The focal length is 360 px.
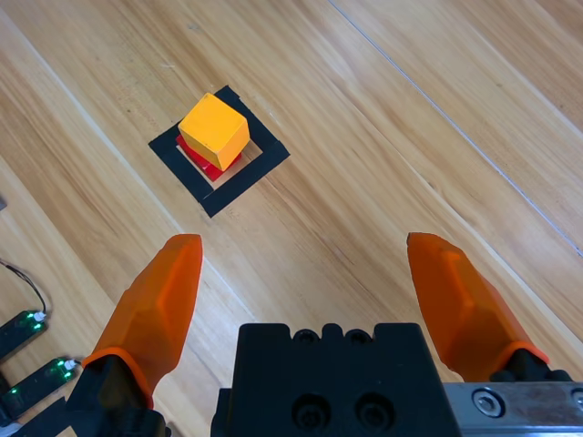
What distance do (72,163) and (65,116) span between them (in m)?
0.052

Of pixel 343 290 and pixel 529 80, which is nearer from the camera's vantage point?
pixel 343 290

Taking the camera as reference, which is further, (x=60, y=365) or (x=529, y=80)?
(x=529, y=80)

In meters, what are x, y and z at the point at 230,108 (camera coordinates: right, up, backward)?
(-0.049, 0.094, -0.285)

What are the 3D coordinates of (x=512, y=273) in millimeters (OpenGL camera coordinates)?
(218, -47, -349)

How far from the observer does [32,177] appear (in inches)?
13.79

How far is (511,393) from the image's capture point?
7.4 cm

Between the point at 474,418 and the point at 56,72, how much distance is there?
0.460m

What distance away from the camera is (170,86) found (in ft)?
1.225

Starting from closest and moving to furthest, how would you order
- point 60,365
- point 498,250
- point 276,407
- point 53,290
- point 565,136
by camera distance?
point 276,407, point 60,365, point 53,290, point 498,250, point 565,136

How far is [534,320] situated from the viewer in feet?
1.119

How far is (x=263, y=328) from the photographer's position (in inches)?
3.23

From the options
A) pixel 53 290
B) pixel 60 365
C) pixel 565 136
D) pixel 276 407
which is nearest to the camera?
pixel 276 407

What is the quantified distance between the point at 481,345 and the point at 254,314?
0.255 m

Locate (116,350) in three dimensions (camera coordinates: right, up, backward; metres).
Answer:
(-0.042, -0.030, -0.085)

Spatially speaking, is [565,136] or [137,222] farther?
[565,136]

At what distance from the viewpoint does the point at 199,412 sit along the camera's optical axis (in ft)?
1.038

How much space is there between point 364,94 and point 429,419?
0.365m

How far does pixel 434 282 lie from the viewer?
4.78 inches

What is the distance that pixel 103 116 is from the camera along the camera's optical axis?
36.5 cm

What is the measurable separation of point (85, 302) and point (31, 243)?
0.260 ft

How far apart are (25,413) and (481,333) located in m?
0.377

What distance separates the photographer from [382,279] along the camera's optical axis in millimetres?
344
